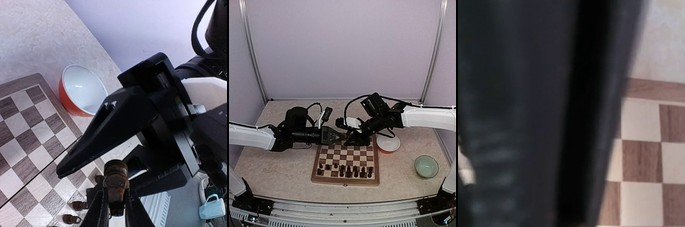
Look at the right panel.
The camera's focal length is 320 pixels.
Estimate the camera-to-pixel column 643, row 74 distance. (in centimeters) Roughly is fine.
28 centimetres

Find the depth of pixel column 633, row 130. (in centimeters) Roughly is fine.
23 centimetres

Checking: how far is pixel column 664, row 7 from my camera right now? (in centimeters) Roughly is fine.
31 centimetres

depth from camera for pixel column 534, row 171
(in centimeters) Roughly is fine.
4 centimetres

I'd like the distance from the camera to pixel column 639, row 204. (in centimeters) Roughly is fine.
21 centimetres

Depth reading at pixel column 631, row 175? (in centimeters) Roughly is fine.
22 centimetres

